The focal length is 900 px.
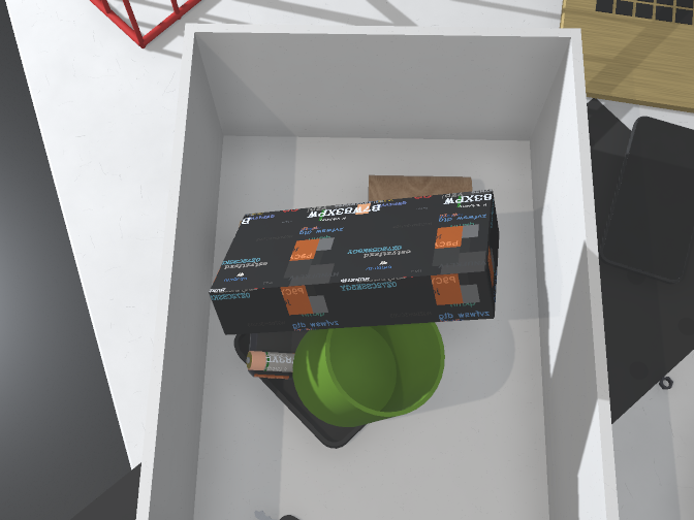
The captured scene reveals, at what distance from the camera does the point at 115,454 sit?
1.361 metres

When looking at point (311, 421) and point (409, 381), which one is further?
point (311, 421)

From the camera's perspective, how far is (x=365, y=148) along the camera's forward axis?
0.834 metres

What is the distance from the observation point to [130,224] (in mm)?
813

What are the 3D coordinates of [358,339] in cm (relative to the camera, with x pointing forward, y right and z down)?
(69.6, 0.9, 6.2)

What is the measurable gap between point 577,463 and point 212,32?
415 mm

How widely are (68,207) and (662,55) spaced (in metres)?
0.574

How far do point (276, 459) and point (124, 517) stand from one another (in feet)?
0.427

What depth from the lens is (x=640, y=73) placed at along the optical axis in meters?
0.850

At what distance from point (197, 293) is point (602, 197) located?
37.5 cm

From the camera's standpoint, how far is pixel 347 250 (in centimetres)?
59.0

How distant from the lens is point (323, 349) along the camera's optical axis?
59.6 cm

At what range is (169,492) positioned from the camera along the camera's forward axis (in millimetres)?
625

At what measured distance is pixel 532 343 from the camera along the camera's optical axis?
30.32 inches

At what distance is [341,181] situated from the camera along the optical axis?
0.823 metres

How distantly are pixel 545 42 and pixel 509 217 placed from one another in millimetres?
177

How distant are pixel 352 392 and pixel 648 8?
48.6 cm

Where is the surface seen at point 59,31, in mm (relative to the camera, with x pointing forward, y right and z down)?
(884, -284, -226)

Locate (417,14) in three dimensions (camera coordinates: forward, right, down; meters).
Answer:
(0.888, 0.070, -0.242)
